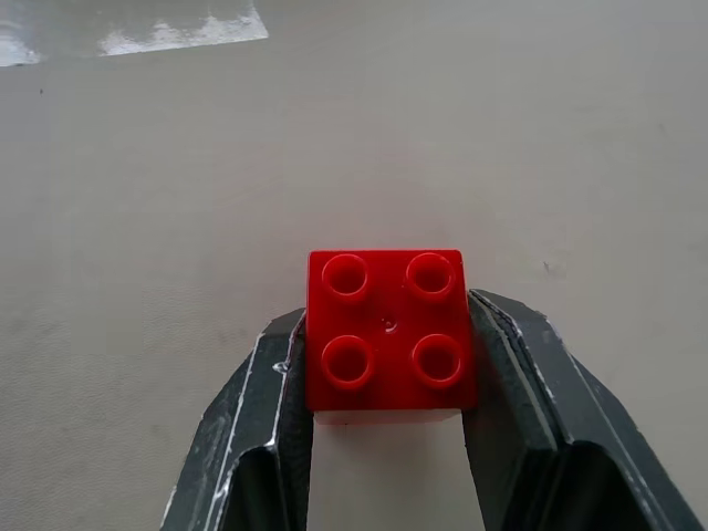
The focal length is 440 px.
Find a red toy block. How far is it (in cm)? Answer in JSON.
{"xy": [387, 320], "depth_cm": 8.2}
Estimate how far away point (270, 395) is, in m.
0.066
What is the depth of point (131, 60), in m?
0.145
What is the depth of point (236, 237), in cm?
12.0
